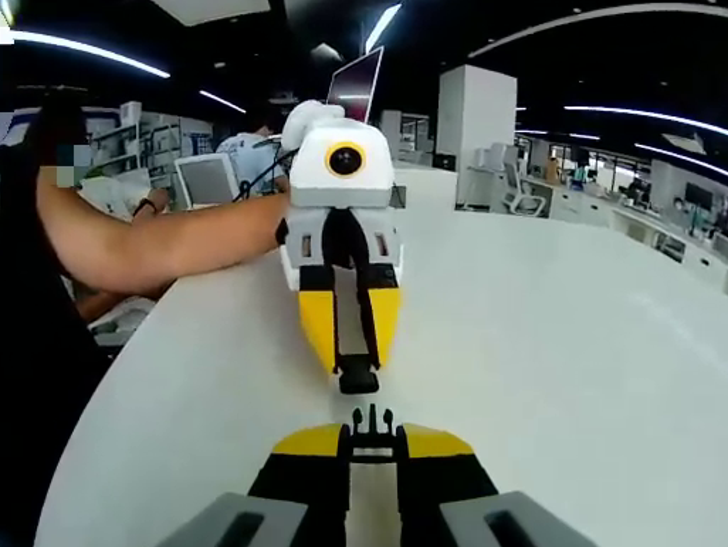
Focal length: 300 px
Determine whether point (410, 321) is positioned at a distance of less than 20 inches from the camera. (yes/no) yes
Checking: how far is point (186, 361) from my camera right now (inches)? about 7.2 inches
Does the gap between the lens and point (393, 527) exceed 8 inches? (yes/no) no
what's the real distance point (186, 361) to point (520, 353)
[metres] about 0.249 metres
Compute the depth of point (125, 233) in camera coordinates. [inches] about 11.0 inches
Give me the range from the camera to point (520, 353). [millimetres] about 198 millimetres
